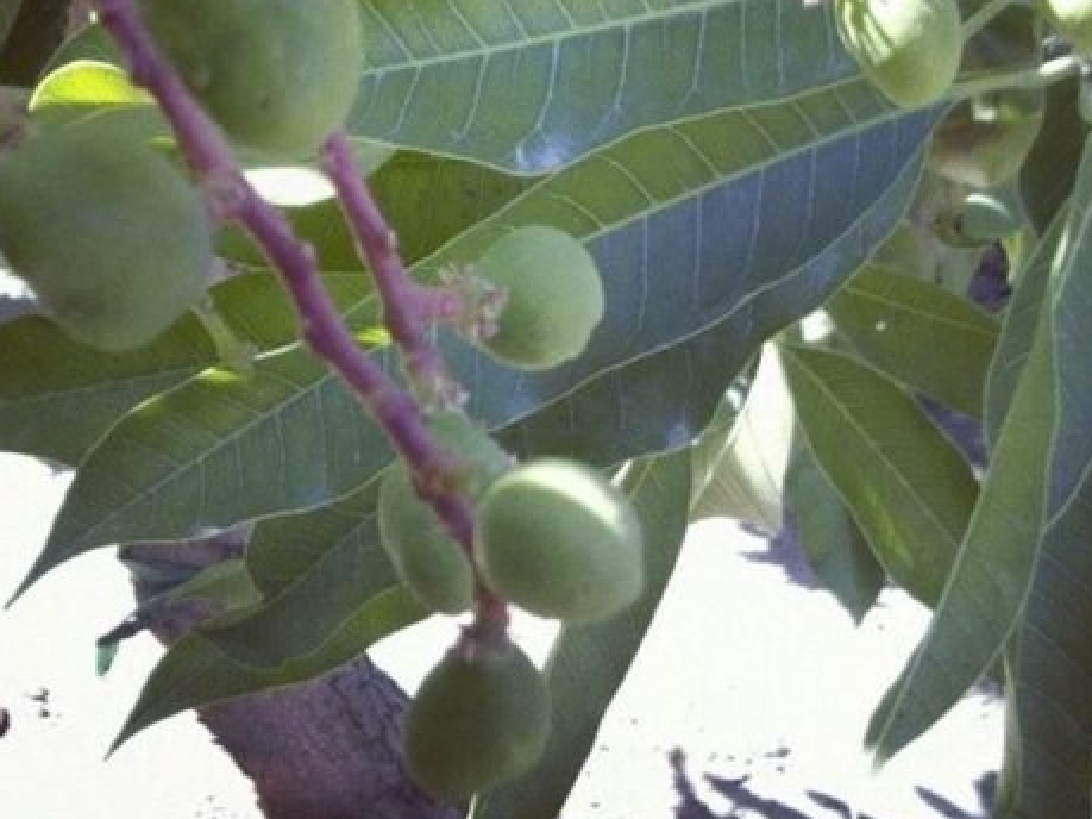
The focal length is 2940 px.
Taking depth into account, the mango tree branch at x=210, y=139 and the cluster of mangoes at x=512, y=532 are 80 mm apart.
The mango tree branch at x=210, y=139 appears at a camera distance of 479 mm.
The depth at the unripe mango fruit at x=246, y=1 is 449 mm.
Measured from the camera, the farther of the point at x=388, y=55 and the cluster of mangoes at x=512, y=532 is the point at x=388, y=55.
Along the camera's viewing axis, the point at x=258, y=398 is 691 mm out.
Looking through the camera, the point at x=217, y=89 is about 453 mm away.
From the lens, the point at x=165, y=298 is about 476 mm away.
